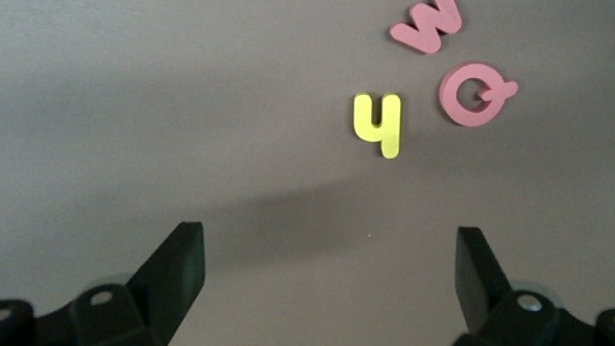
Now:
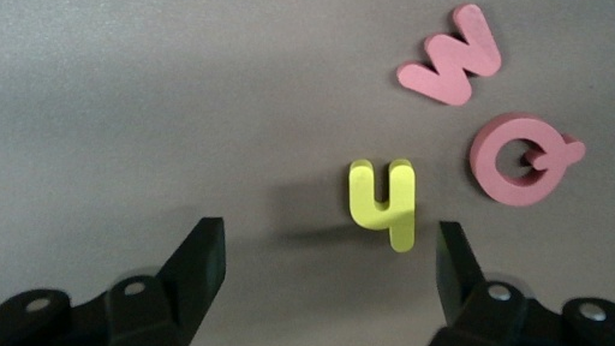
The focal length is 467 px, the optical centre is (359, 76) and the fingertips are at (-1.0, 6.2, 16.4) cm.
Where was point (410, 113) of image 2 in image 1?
[398, 59]
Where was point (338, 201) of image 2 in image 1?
[345, 121]
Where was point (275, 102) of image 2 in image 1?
[303, 50]
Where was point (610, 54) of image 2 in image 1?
[537, 22]
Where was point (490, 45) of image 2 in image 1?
[454, 11]
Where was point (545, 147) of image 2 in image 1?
[491, 84]
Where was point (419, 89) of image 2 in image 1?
[406, 41]
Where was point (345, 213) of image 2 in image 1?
[350, 129]
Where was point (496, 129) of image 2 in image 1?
[457, 71]
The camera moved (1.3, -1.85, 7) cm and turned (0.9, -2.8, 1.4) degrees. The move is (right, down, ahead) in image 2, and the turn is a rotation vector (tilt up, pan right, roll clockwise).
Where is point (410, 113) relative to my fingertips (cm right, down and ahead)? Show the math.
Same point in image 1: (398, 59)
Lens distortion: small
Corrected for the turn = (398, 59) rotated by (-0.9, 2.8, -1.4) degrees = (421, 65)
Shift in y = 65 - 113 = -48 px
Pixels from centre = 65 - 76 = -11 px
Depth = (focal length * move down - pixels from centre * move ahead) / shift = (467 * (-1.85) - (-11) * 7) / (-48) = (-863.95 - (-77)) / (-48) = -786.95 / (-48) = 16.4 cm
Right of the camera = (x - centre x) * depth / focal length = (410 - 359) * 16.4 / 467 = 1.8 cm
Down from the camera = (y - centre y) * depth / focal length = (113 - 76) * 16.4 / 467 = 1.3 cm
From the fingertips = (right, down, depth) - fingertips = (1.8, 1.3, 16.4) - (-1.0, 6.2, 16.4) = (2.8, -4.9, 0.0) cm
Would closing now pinch that exact spot? no
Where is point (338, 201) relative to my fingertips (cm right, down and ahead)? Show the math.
Same point in image 1: (345, 121)
Lens distortion: small
Corrected for the turn = (345, 121) rotated by (-0.9, 2.8, -1.4) degrees = (369, 128)
Shift in y = 128 - 201 = -73 px
Pixels from centre = 128 - 76 = 52 px
Depth = (focal length * move down - pixels from centre * move ahead) / shift = (467 * (-1.85) - 52 * 7) / (-73) = (-863.95 - 364) / (-73) = -1227.95 / (-73) = 16.8 cm
Right of the camera = (x - centre x) * depth / focal length = (338 - 359) * 16.8 / 467 = -0.8 cm
Down from the camera = (y - centre y) * depth / focal length = (201 - 76) * 16.8 / 467 = 4.5 cm
From the fingertips = (right, down, depth) - fingertips = (-0.8, 4.5, 16.8) - (-1.0, 6.2, 16.4) = (0.2, -1.7, 0.4) cm
Would closing now pinch that exact spot? maybe
